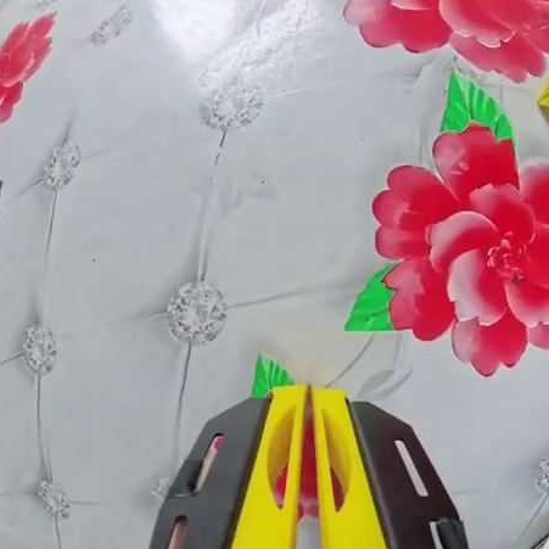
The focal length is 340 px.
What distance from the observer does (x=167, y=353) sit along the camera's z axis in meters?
0.210

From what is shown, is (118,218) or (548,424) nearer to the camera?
(548,424)

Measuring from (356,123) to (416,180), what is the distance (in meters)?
0.050

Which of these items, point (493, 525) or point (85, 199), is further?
point (85, 199)

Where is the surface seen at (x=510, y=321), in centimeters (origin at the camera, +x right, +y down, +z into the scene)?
(13.8, 1.9, 17.2)

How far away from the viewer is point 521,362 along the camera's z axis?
167 millimetres

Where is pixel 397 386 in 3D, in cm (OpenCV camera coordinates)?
(7.1, 6.2, 18.1)

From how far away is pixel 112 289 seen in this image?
222 mm

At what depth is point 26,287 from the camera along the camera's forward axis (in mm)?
241

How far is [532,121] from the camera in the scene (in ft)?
0.601

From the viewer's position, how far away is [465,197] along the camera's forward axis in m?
0.186

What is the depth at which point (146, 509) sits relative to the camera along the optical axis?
20.3 centimetres

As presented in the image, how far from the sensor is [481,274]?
17.9 centimetres

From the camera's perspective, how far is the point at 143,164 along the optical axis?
0.227 meters

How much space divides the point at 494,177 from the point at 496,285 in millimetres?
68

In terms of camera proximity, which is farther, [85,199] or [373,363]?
[85,199]

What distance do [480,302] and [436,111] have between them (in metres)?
0.122

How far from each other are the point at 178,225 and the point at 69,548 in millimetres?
295

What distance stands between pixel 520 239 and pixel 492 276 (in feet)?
0.104

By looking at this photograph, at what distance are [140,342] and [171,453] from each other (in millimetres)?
77

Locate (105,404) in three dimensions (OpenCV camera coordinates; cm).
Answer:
(-12.3, 8.3, 21.6)
